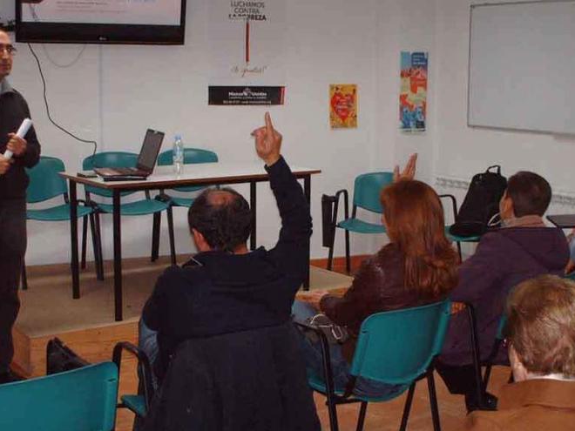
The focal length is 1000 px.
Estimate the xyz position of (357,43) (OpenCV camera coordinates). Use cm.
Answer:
(53, -129, 750)

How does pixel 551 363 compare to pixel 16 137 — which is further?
pixel 16 137

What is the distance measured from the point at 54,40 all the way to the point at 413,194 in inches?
145

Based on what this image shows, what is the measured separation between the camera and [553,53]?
662 centimetres

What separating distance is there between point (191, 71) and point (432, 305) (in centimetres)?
394

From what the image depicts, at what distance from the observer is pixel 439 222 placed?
11.4 feet

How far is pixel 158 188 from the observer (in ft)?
17.7

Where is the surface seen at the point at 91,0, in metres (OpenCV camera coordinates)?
(-1.27, -1.39, 6.52)

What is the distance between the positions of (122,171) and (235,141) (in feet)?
5.54

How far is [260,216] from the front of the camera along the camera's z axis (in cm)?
740

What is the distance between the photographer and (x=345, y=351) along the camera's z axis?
11.8ft

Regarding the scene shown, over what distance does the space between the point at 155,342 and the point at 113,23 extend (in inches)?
147

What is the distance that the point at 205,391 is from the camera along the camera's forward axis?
2731 mm

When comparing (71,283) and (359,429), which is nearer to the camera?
(359,429)

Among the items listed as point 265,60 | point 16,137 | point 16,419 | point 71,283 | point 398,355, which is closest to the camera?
point 16,419

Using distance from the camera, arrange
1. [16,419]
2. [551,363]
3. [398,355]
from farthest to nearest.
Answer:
[398,355] → [16,419] → [551,363]

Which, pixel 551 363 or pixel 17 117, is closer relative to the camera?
pixel 551 363

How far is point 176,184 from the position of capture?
17.9 feet

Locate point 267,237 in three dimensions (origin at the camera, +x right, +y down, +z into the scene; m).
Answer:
(-0.15, 0.16, 7.47)

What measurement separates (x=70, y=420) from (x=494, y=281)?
1872 mm

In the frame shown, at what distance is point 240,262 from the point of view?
9.07 feet

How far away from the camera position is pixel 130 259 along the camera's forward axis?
22.7 ft

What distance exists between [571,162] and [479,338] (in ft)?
9.90
